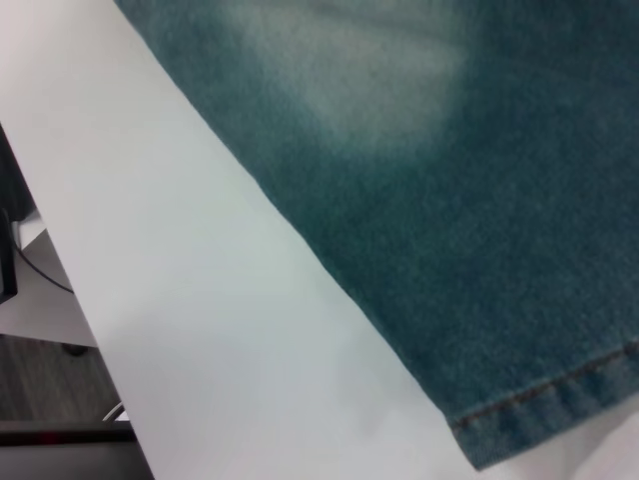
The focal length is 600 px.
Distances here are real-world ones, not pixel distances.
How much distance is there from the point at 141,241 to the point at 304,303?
0.105 meters

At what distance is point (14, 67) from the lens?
40.9 centimetres

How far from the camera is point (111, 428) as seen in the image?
715mm

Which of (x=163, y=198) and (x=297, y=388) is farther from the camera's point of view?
(x=163, y=198)

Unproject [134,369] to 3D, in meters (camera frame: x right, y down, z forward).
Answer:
(-0.095, 0.063, 0.300)

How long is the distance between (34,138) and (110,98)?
6.2 cm

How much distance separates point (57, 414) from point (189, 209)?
1685mm

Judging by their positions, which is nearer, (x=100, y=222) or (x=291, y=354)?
(x=291, y=354)

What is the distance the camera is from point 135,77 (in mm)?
353

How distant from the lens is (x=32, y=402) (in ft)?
5.941

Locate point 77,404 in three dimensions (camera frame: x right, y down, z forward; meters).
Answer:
(-0.703, 0.460, 1.725)

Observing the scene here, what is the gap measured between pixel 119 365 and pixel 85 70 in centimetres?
18.7

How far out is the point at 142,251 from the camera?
317mm

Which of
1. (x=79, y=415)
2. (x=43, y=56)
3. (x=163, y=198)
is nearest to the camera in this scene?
(x=163, y=198)

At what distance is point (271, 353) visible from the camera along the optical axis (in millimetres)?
268

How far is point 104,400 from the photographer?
1682 mm

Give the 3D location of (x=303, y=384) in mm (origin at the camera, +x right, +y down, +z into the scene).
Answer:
(-10, 61, 259)

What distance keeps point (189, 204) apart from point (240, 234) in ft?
0.125

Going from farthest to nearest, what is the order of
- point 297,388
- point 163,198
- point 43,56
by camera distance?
1. point 43,56
2. point 163,198
3. point 297,388

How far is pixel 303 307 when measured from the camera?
0.267m

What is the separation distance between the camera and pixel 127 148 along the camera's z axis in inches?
13.45

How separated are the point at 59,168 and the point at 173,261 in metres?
0.113

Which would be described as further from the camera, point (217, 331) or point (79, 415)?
point (79, 415)
